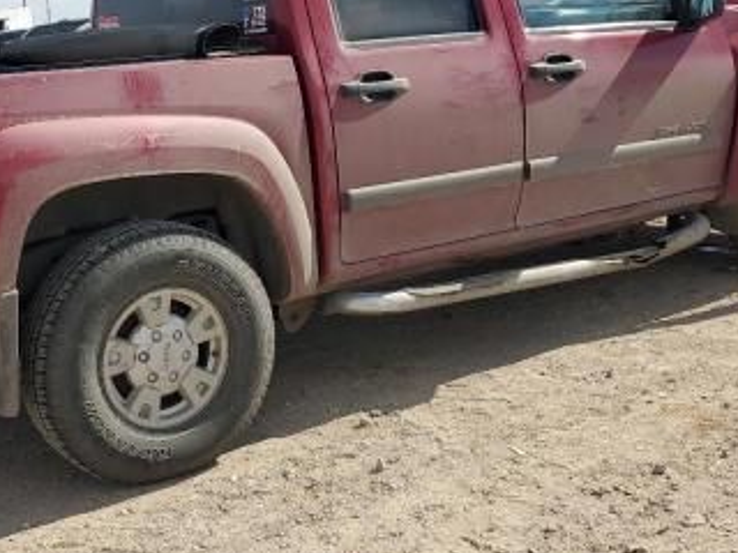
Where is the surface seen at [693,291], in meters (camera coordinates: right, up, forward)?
(1.54, -0.07, 5.94)

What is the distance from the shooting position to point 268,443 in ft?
13.9

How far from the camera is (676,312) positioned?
560cm

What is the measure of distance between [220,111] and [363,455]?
1.25 meters

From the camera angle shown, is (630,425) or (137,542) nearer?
(137,542)

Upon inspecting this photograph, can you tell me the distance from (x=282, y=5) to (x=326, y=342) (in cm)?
175

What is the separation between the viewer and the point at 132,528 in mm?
3622

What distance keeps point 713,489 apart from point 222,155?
1815 mm

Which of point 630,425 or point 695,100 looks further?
point 695,100

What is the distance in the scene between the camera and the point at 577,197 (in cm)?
501

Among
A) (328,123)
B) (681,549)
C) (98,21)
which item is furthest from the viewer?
(98,21)

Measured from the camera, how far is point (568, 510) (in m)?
3.64

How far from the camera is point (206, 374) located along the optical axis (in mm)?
3955

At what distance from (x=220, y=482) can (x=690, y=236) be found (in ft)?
8.61

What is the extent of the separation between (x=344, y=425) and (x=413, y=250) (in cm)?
70

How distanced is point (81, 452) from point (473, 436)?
1.35 metres

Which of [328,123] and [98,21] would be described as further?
[98,21]

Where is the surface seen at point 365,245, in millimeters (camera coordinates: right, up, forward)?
(-14, 113, 4332)

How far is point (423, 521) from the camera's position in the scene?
359 cm

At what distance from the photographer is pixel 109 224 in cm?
396

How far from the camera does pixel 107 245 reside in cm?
369

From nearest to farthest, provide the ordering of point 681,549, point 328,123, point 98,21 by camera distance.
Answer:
point 681,549 < point 328,123 < point 98,21

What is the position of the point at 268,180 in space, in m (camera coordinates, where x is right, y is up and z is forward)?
(-0.33, 0.32, 3.96)
